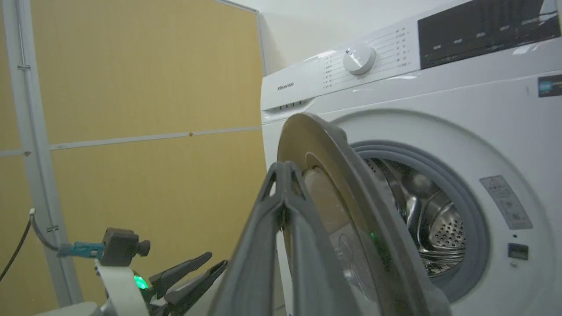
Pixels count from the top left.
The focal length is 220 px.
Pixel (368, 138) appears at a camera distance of 42.7 cm.
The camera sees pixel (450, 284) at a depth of 37.0 cm.
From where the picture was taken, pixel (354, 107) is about 43.7 cm away.
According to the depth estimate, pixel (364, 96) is 42.2 cm from the camera.
